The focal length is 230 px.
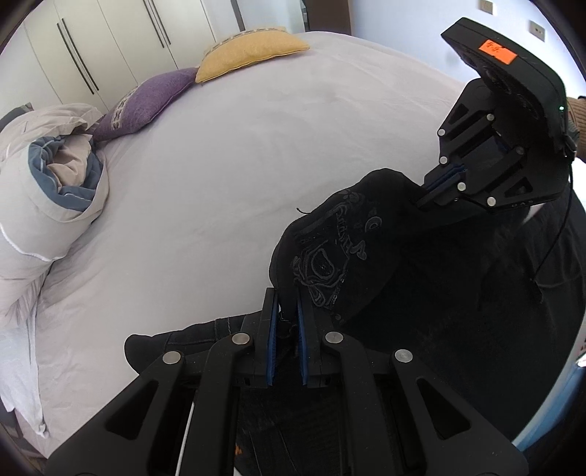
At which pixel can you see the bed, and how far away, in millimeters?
(227, 153), 409 millimeters

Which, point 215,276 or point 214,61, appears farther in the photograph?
point 214,61

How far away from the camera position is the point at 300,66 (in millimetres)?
610

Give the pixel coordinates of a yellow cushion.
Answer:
(249, 51)

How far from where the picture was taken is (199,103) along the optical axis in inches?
23.67

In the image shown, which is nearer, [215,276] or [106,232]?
[215,276]

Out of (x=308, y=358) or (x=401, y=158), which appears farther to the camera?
(x=401, y=158)

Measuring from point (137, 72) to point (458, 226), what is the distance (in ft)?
7.520

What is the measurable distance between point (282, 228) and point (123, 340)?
297 mm

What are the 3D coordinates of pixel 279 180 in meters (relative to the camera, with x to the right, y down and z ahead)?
(-0.015, -0.088, 0.344)

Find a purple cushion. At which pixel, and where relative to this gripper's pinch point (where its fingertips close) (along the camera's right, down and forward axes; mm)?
(146, 102), offset (-478, -489, 427)

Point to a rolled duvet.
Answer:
(47, 175)

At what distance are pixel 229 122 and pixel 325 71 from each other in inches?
14.14

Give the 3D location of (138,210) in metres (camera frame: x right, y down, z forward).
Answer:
(-0.300, -0.055, 0.385)

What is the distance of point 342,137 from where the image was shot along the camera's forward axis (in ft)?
1.226

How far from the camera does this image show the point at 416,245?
0.783 ft

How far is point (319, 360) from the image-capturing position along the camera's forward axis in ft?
0.227

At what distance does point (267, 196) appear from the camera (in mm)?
331

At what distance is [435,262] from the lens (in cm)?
23.0

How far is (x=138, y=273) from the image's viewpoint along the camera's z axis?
0.305 m

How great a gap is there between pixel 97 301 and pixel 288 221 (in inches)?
14.63
